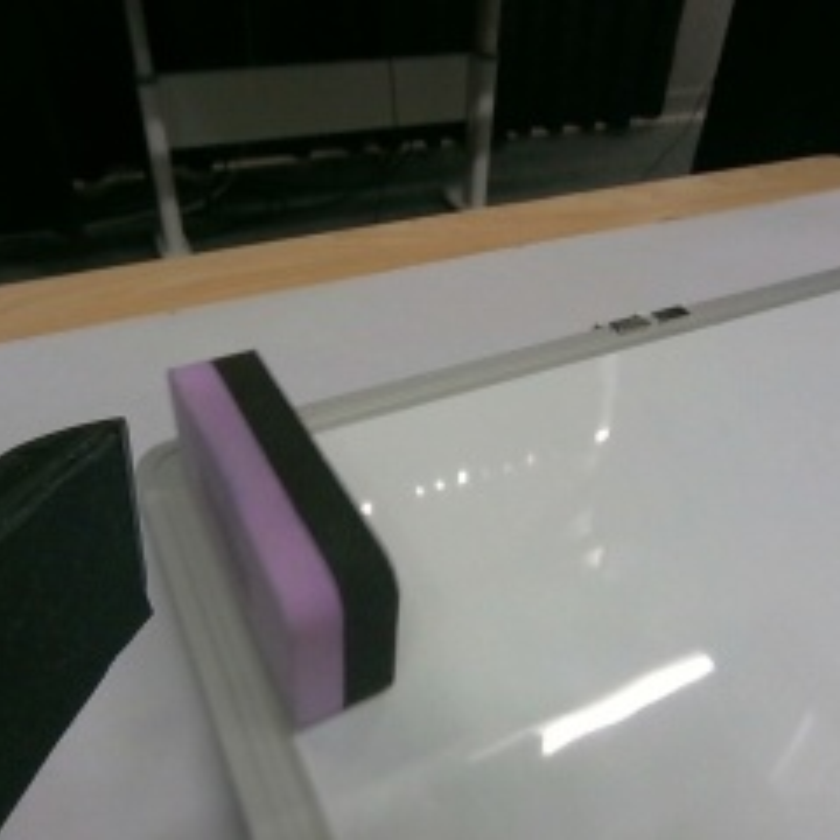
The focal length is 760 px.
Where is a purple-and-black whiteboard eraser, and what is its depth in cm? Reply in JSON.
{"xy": [320, 589], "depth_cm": 16.9}
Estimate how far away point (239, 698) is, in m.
0.20
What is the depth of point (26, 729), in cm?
6.9
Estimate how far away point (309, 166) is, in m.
2.18
